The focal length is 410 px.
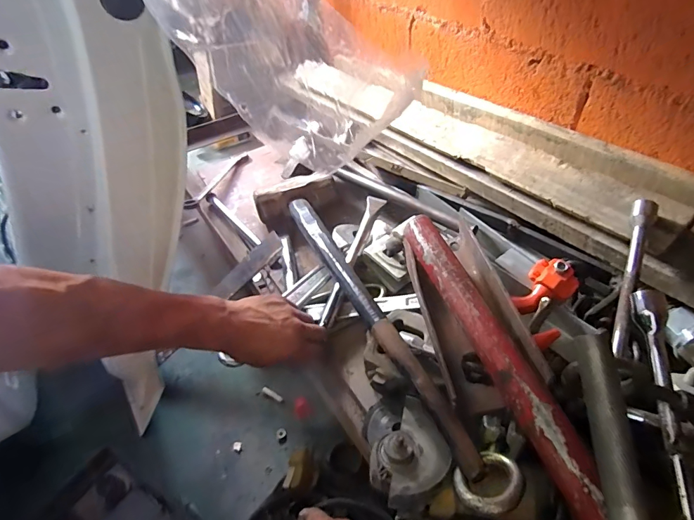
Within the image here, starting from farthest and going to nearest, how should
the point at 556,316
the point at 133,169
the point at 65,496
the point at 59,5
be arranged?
1. the point at 556,316
2. the point at 133,169
3. the point at 65,496
4. the point at 59,5

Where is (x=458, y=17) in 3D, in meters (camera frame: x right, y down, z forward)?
(0.200, -0.429, 0.711)

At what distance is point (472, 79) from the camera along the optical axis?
752mm

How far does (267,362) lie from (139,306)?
0.163m

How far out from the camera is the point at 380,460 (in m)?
0.410

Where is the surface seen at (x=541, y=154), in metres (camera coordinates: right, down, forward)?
(0.299, -0.162, 0.606)

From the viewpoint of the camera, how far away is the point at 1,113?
0.401 metres

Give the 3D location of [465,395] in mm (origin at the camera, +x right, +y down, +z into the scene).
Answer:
(130, 147, 433)

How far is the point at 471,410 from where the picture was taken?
0.421 meters

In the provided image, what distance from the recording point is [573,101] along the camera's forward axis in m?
0.603

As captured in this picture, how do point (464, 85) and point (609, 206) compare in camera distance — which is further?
point (464, 85)

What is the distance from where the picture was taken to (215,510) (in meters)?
0.562

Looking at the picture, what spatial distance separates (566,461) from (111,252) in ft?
1.793

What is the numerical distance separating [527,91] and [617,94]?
5.88 inches

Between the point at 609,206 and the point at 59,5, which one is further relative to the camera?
the point at 609,206

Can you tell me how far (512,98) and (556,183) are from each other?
0.212 m

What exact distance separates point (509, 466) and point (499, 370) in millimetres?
88

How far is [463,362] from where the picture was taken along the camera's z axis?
1.597 ft

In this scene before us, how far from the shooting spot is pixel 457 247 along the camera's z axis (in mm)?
616

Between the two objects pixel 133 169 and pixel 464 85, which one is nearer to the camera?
pixel 133 169

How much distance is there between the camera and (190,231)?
98.9 centimetres

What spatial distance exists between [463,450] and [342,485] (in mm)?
162

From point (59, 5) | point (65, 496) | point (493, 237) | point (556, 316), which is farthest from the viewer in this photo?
point (493, 237)
